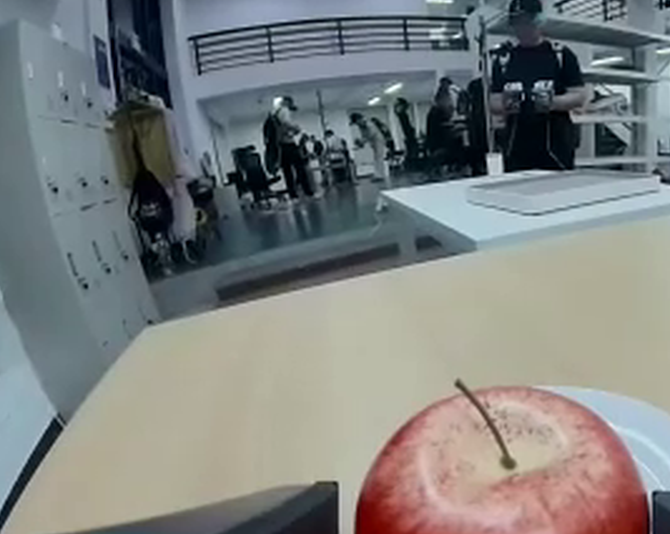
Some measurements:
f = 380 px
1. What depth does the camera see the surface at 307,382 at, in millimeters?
Maybe 282 millimeters.
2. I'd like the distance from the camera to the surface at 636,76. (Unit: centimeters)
Depth: 250.7 centimeters.
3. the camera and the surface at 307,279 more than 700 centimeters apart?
no
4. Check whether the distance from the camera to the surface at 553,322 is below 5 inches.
no
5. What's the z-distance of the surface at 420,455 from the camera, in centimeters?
Close to 7.5 centimeters.
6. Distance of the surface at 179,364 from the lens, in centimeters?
The depth is 37.3 centimeters.
